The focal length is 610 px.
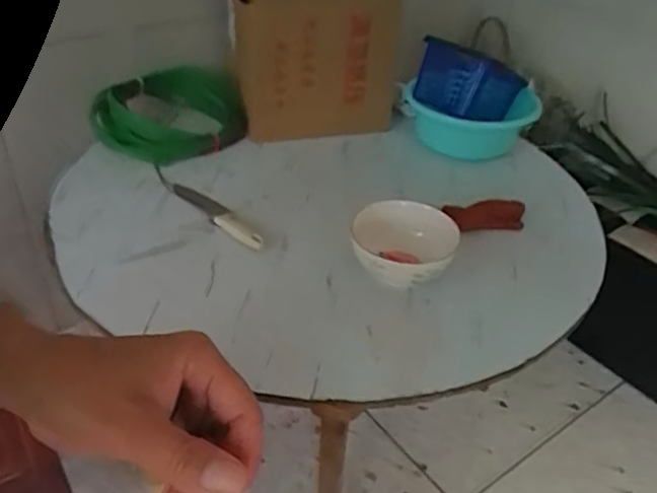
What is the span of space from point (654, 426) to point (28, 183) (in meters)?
1.73

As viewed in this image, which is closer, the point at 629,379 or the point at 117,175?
the point at 117,175

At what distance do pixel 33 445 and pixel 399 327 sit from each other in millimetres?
741

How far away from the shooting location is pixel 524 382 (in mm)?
1664

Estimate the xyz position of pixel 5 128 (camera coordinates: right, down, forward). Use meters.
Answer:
(-0.795, -0.291, 1.492)

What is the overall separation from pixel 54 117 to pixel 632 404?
5.476ft

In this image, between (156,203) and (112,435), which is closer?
(112,435)

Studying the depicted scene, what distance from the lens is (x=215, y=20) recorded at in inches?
58.43

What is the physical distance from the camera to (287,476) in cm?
143.1

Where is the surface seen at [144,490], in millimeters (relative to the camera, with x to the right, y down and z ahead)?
(-408, 541, 1344)

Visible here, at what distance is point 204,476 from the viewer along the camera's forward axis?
10.47 inches

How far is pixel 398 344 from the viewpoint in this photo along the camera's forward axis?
1048mm

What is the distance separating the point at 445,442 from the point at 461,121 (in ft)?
2.59

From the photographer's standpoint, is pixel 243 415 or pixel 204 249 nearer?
pixel 243 415

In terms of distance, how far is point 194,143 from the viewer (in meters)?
1.29

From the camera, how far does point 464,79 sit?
4.545ft

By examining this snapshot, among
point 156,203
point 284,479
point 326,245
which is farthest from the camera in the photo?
point 284,479

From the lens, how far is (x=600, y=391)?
169.9 cm

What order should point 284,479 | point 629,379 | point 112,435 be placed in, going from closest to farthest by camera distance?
point 112,435 < point 284,479 < point 629,379

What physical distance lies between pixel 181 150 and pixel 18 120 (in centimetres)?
45.9

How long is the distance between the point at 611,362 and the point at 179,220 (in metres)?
1.30

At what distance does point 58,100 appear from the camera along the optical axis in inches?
54.62

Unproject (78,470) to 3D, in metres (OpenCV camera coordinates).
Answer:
(-0.568, 0.508, 1.378)
